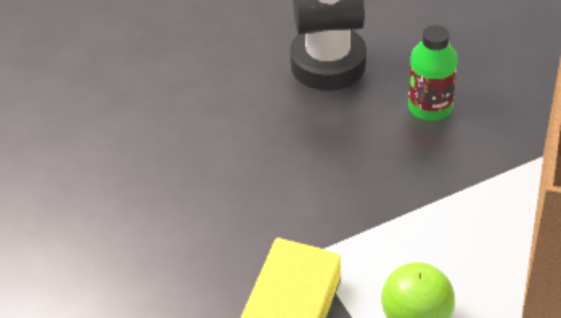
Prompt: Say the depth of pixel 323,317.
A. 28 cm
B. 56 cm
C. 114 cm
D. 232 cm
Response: C

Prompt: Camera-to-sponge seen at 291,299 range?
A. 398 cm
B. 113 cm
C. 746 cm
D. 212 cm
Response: B

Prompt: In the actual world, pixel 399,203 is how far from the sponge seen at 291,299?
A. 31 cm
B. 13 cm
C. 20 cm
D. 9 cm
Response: C

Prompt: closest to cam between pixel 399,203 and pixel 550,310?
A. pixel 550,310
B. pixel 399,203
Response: A

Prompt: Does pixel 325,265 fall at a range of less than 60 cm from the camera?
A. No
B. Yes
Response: A

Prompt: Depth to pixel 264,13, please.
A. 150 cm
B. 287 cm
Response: A

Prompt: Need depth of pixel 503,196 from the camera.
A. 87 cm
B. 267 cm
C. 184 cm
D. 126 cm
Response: D

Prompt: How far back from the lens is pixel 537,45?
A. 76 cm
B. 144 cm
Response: B

